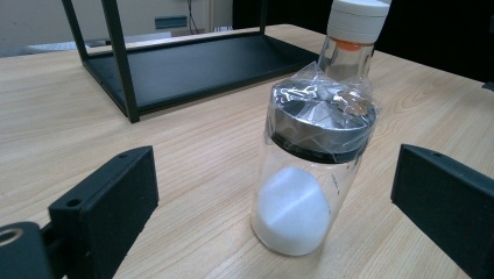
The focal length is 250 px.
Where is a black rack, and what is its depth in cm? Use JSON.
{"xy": [155, 77], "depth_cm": 38.4}
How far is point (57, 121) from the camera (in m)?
0.290
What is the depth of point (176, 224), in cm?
19.1
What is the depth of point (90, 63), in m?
0.410
